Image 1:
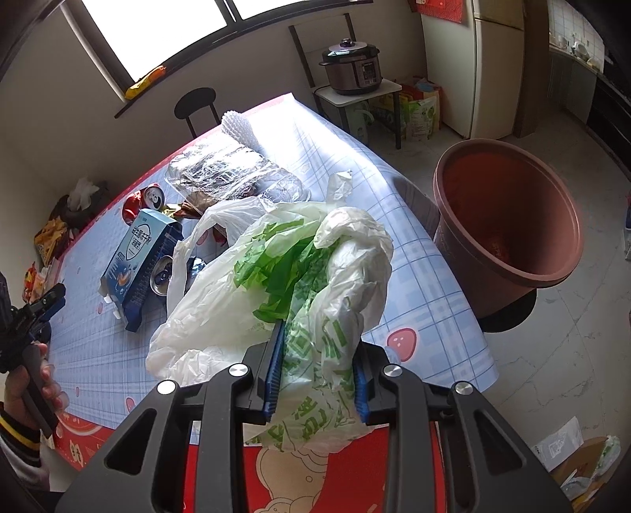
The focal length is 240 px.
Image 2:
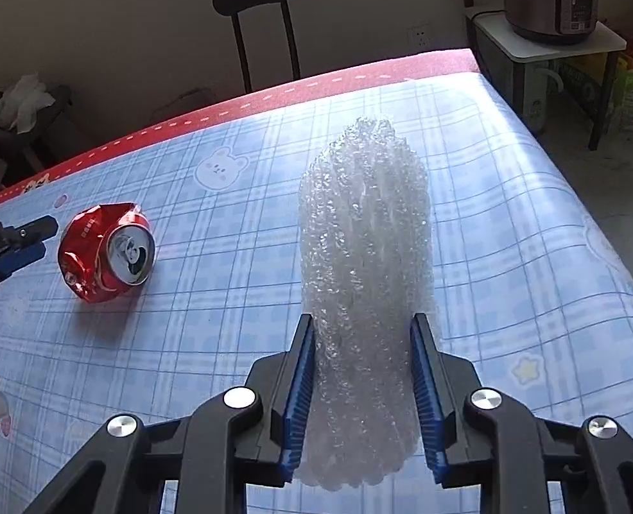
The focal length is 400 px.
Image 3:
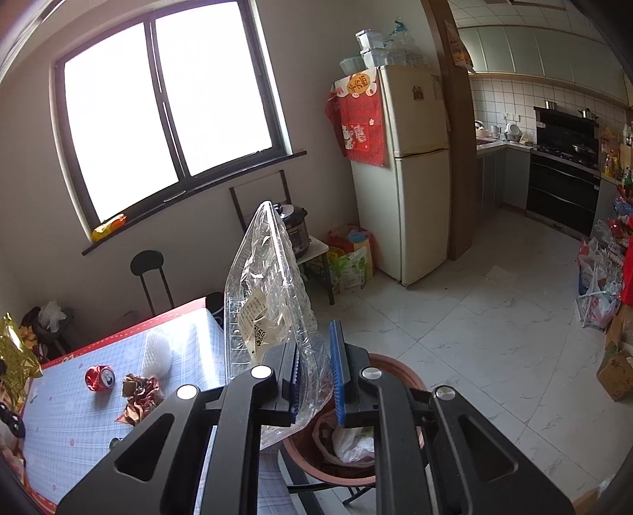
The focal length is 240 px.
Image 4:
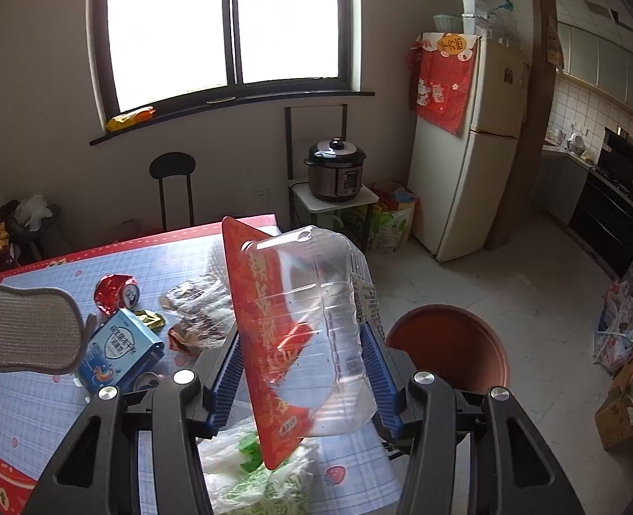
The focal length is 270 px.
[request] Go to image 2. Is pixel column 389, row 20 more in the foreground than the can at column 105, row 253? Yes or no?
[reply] no
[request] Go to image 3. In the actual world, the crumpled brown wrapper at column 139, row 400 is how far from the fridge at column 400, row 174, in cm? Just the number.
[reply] 137.0
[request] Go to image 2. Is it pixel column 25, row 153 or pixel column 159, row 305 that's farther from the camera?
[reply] pixel column 25, row 153
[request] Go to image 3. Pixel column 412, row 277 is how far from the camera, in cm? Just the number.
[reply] 154.1
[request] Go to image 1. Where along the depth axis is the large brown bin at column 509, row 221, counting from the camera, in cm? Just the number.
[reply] 35.8
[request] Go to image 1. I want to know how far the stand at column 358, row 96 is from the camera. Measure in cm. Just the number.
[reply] 95.9
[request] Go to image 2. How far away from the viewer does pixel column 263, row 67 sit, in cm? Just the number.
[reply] 118.6
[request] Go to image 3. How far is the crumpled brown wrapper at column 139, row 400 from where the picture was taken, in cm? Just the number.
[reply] 33.1
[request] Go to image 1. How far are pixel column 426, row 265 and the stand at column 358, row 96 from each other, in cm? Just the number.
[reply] 113.1
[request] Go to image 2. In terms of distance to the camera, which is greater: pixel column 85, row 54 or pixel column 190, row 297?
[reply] pixel column 85, row 54
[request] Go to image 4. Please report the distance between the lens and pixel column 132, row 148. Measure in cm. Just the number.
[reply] 105.2
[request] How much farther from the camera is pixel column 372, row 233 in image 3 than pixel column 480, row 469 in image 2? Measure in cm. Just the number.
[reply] 159.1
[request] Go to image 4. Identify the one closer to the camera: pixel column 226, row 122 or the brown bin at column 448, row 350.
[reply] brown bin at column 448, row 350
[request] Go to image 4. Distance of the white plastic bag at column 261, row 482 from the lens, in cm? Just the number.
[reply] 20.0
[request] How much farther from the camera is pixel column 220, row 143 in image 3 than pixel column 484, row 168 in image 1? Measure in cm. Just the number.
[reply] 103.1
